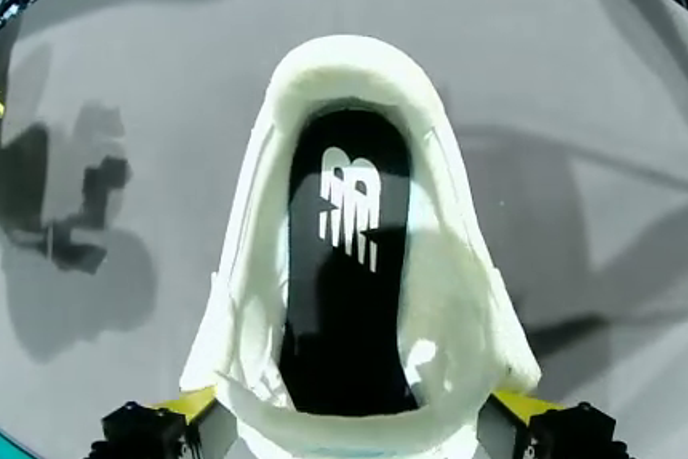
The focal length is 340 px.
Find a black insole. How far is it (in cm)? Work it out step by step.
Pixel: (349, 264)
Endpoints: (290, 265), (402, 262)
Span in pixels = √((402 − 290)² + (265 − 262)²) = 112 px
Actual span ≈ 5.6 cm
Depth = focal length × actual span / span in pixels = 340 × 5.6 / 112 = 17.0 cm
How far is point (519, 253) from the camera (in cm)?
20.7
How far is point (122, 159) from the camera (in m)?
0.191
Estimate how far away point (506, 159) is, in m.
0.201
